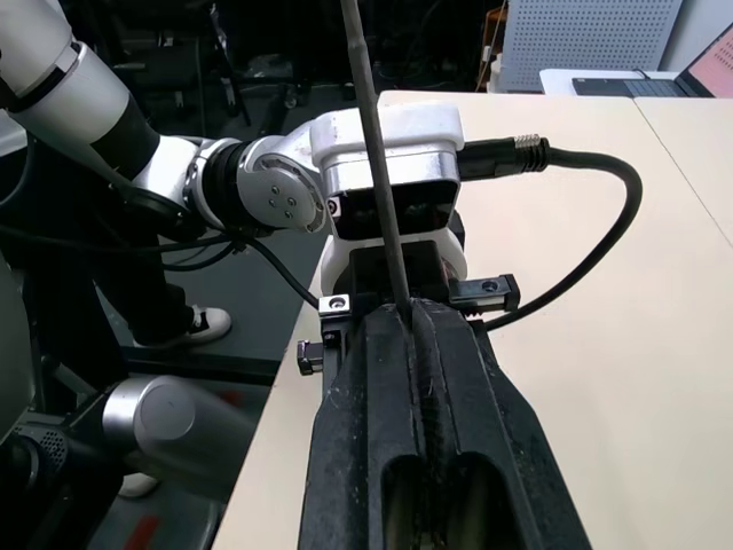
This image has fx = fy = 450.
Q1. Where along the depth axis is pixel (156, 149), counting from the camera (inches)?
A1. 13

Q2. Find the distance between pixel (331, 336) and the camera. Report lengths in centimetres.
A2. 16

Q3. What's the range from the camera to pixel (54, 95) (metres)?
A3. 0.27

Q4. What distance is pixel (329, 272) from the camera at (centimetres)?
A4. 18

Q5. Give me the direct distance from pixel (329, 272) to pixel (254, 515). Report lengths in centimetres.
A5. 18

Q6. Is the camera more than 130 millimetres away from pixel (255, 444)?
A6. yep

